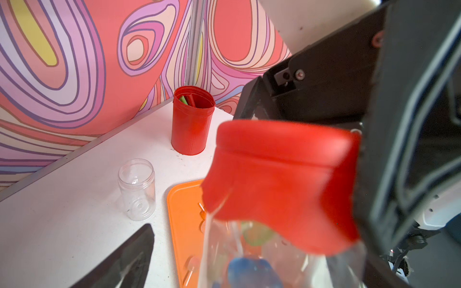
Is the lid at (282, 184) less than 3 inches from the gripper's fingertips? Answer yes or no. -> yes
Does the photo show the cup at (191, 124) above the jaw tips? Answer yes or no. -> yes
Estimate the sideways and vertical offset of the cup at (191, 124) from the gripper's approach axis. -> left by 3.9 inches and down by 2.3 inches
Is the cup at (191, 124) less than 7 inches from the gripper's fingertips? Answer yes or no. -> no
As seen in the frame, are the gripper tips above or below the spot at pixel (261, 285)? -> above
